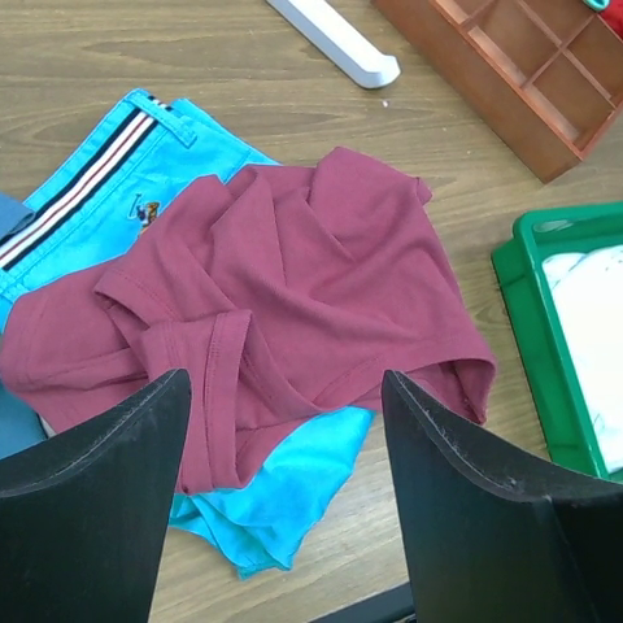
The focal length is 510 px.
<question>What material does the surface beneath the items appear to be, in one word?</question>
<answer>Wood</answer>
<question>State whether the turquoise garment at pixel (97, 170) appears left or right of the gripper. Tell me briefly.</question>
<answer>I'd say left.</answer>
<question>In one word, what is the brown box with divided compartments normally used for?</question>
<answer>Storage</answer>
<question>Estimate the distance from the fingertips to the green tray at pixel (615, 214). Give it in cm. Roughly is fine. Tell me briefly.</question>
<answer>I'd put it at 45 cm.</answer>
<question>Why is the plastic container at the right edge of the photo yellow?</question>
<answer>The container at the right edge is actually green, not yellow.</answer>
